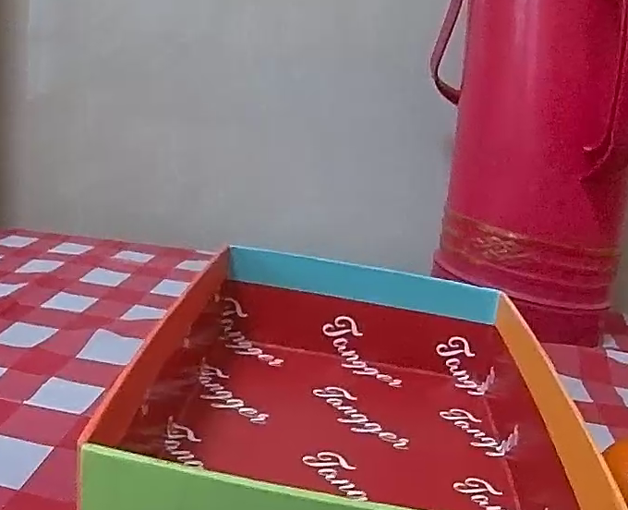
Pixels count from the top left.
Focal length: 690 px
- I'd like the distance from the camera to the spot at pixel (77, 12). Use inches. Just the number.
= 24.1
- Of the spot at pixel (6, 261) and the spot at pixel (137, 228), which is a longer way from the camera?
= spot at pixel (137, 228)
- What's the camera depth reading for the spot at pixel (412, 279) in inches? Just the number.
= 15.7
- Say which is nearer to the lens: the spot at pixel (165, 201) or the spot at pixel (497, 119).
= spot at pixel (497, 119)
